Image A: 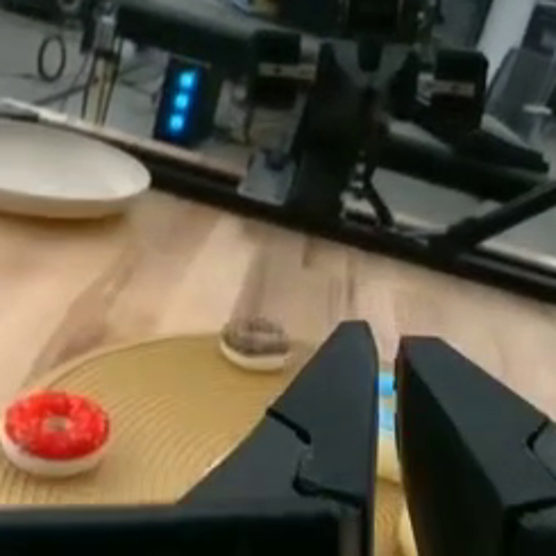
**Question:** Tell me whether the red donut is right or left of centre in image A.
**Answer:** left

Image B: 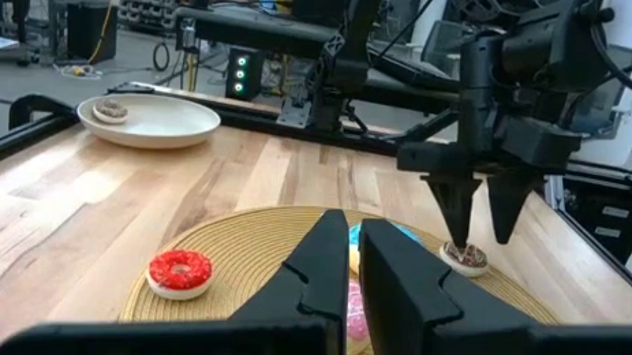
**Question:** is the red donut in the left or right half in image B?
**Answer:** left

